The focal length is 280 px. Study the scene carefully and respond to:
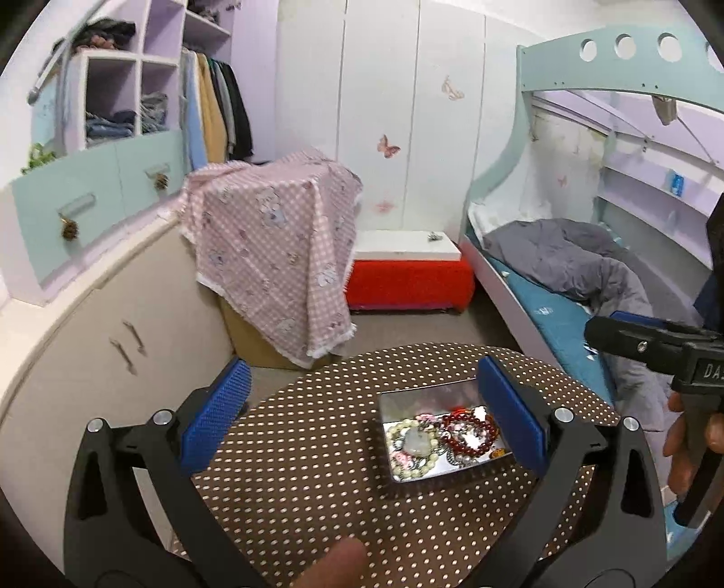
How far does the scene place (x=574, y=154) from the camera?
4.427 ft

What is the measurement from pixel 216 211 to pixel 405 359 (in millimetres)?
779

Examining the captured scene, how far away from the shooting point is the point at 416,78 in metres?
1.194

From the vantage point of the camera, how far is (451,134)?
1.359 m

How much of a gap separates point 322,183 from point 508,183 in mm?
1231

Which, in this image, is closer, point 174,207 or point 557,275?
point 174,207

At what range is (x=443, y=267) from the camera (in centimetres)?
139.1

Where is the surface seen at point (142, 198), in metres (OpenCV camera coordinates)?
(-0.686, -0.251, 0.639)

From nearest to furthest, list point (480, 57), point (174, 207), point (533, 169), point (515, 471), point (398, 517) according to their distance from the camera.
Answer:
point (398, 517) → point (515, 471) → point (174, 207) → point (480, 57) → point (533, 169)

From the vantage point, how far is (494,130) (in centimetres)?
133.1

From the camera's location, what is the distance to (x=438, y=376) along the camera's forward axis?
343 mm

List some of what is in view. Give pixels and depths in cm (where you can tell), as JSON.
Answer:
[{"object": "dark red bead bracelet", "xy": [470, 434]}, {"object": "red bench", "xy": [407, 281], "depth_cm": 141.8}, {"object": "grey duvet", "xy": [570, 258], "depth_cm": 102.8}, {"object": "pearl bracelet", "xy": [414, 445]}, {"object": "round brown polka-dot table", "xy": [307, 452], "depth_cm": 24.9}, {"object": "beige cabinet", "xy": [113, 326]}]

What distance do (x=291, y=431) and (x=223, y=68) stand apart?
142.4cm

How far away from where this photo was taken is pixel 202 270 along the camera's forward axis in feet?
2.840

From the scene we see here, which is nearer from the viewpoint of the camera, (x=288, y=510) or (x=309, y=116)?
(x=288, y=510)

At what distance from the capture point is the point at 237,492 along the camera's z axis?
19.5 cm

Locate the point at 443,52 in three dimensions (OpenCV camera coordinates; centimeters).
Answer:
(43.4, -123.7, 110.3)

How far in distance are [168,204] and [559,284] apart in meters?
1.552
